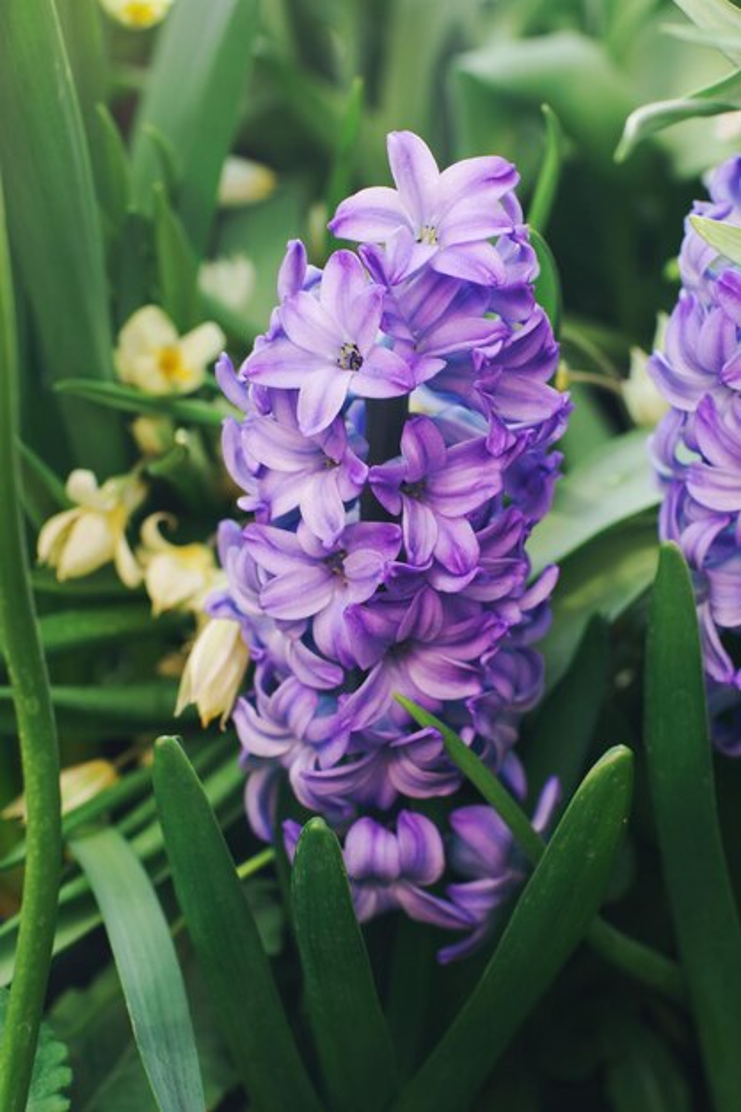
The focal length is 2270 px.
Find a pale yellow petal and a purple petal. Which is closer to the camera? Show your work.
Pale yellow petal: at (86, 546), depth ≈ 47.1 cm
Purple petal: at (414, 174), depth ≈ 38.3 cm
Depths: 38.3 < 47.1
Closer: purple petal
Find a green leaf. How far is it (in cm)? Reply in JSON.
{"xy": [146, 969], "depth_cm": 41.3}
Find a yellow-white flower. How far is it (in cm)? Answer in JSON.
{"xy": [93, 528], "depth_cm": 47.2}
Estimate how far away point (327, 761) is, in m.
0.406
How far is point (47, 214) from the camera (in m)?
0.462
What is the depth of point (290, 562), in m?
0.393
